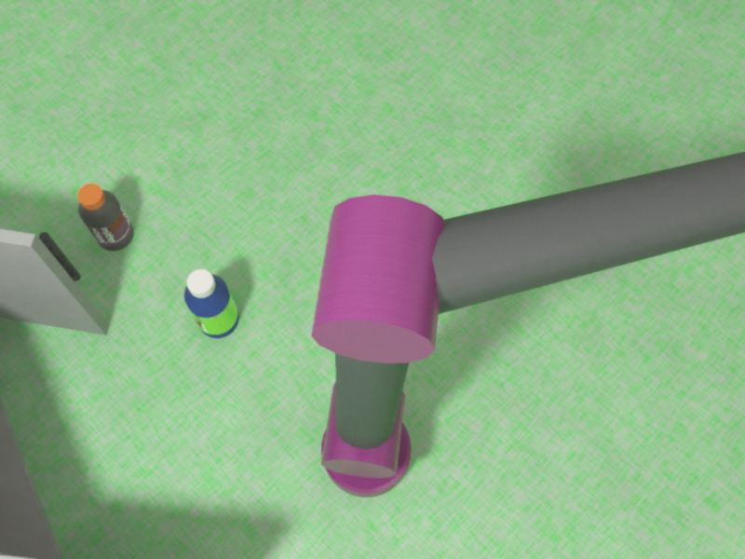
1. Let me know the depth of the bottle at (210, 304). (in meters)
1.062m
2. Estimate how far the bottle at (210, 304) lies from the spot at (73, 276) in the physical scene. (in meters)
0.173m
3. Please determine how far apart the spot at (421, 310) and the spot at (648, 215) are. (in meters)
0.193m
4. Please tell me the depth of the spot at (436, 392) as seen from the camera. (in meters)
1.112m
